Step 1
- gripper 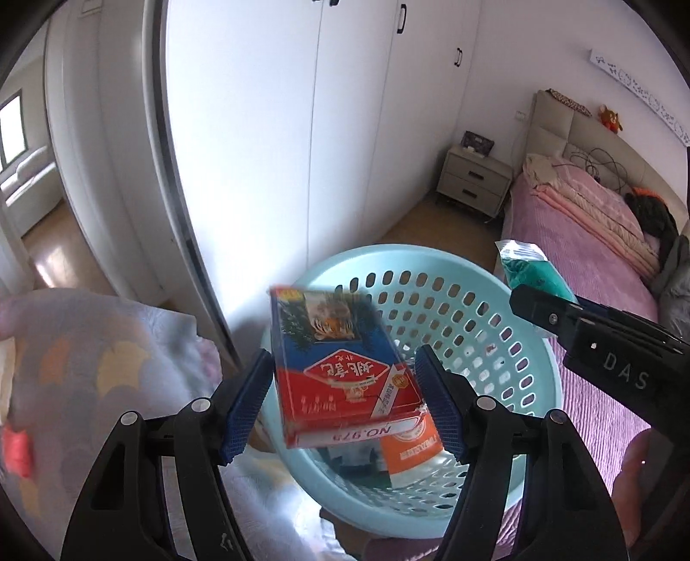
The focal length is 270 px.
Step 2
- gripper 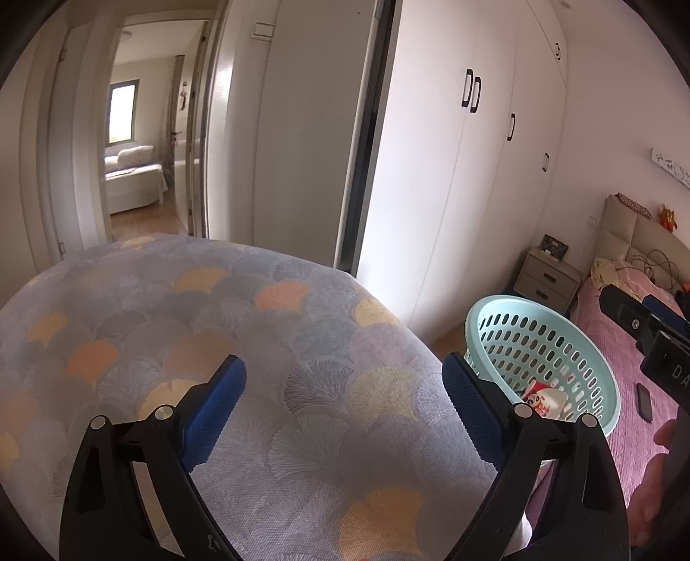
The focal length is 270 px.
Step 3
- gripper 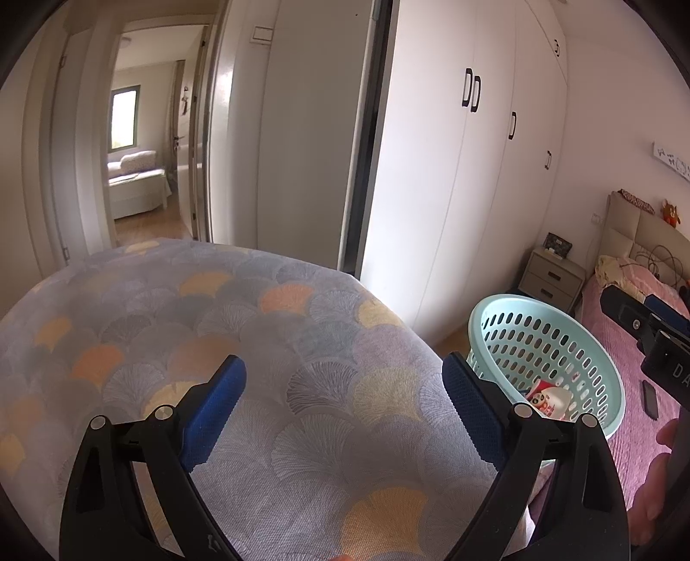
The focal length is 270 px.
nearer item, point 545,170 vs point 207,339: point 207,339
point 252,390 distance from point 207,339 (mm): 65
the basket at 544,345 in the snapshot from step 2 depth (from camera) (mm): 351
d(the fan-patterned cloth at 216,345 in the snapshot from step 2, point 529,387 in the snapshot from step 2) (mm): 415
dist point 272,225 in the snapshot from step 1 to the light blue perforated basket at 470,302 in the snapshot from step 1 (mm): 479
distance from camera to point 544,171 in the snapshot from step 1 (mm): 1034
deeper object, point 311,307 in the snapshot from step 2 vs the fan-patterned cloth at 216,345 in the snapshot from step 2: point 311,307 in the snapshot from step 2
